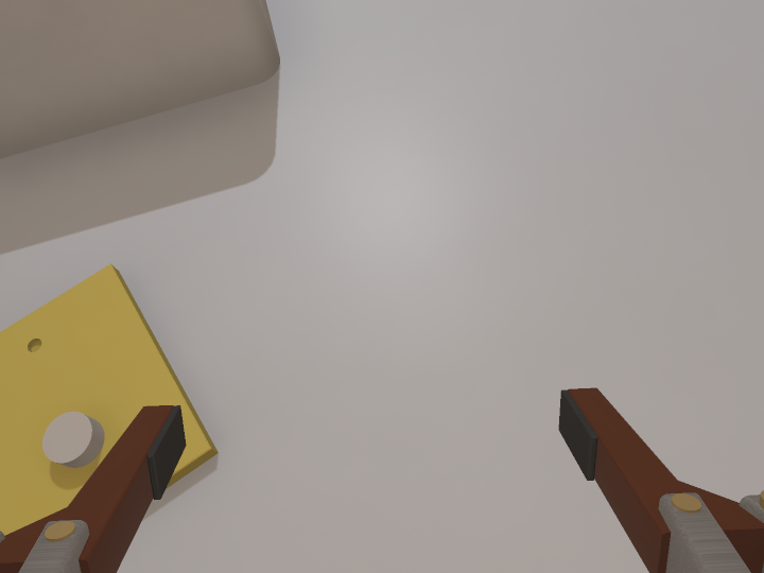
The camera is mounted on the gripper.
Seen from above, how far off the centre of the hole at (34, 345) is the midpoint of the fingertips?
Roughly 7.6 inches

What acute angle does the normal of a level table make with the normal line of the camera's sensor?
Roughly 27°

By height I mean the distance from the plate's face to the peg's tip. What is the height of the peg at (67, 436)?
Roughly 0.4 inches

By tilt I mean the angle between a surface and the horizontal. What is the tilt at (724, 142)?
Roughly 0°

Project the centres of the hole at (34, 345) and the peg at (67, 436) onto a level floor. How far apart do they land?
Roughly 2.3 inches

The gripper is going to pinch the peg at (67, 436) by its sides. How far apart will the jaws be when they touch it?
Roughly 0.9 inches

